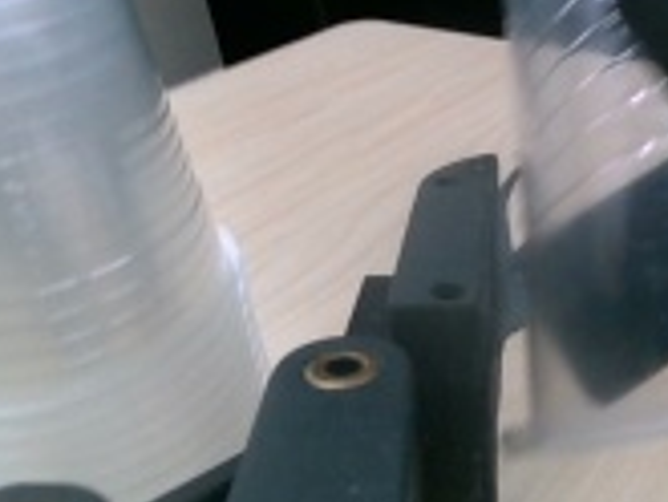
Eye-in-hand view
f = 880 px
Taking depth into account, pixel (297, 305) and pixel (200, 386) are 6.4 in apart.
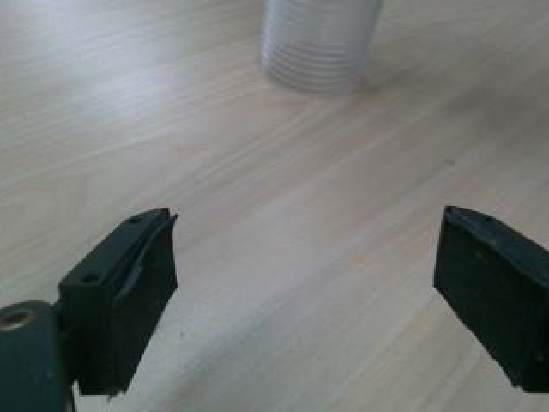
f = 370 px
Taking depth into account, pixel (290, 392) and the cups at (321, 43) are 7.3 in apart.
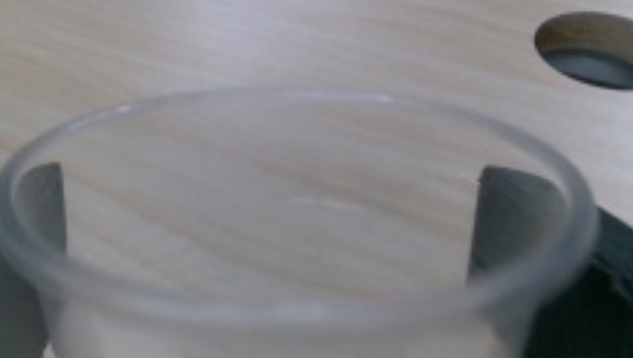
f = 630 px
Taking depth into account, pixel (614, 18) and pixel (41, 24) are 9.4 in apart.
